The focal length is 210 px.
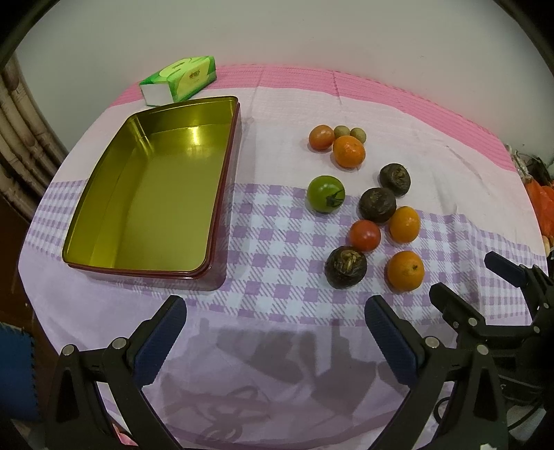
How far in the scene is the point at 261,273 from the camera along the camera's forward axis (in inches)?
7.37

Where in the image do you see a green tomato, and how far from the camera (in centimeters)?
[325,194], 19.6 centimeters

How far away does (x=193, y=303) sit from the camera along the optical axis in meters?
0.170

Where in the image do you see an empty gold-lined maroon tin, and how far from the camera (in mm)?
(152,194), 226 mm

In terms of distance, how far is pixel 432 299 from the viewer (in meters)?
0.122

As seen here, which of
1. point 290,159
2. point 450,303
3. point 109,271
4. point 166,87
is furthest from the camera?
point 166,87

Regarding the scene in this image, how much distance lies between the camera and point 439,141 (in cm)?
30.7

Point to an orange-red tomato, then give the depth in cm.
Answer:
[321,137], 24.7 cm

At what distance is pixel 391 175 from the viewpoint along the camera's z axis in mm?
226

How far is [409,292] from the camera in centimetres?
18.1

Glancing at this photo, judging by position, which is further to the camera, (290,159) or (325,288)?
(290,159)

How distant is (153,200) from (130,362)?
0.208 m

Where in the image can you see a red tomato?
(364, 235)

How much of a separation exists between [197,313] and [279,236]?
104 millimetres

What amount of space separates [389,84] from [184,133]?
500 millimetres

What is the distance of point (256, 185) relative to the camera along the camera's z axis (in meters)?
0.234

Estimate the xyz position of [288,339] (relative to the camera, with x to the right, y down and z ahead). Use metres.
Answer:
(0.010, 0.095, 0.159)

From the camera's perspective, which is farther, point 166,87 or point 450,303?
point 166,87

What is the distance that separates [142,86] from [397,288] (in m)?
0.516

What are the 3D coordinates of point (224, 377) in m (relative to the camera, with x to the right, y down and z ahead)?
(-0.044, 0.125, 0.140)

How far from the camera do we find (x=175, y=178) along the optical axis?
237 mm

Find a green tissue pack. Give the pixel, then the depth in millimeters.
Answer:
[180, 79], 293 millimeters
